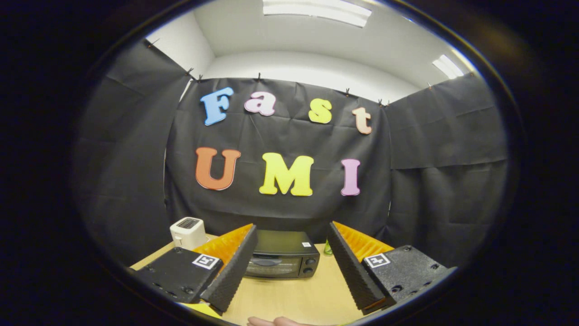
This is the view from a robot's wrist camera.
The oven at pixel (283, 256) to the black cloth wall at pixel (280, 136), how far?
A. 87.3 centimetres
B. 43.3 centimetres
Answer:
A
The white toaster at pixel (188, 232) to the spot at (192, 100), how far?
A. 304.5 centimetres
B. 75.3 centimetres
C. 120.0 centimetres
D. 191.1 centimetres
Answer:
C
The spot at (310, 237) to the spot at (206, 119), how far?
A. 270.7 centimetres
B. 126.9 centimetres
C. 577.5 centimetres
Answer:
B
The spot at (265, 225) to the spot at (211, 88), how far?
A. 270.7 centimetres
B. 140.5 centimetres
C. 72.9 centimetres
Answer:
B
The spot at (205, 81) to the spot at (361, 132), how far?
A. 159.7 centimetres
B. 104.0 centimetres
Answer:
A
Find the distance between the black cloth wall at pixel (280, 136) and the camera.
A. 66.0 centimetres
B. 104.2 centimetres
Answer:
B
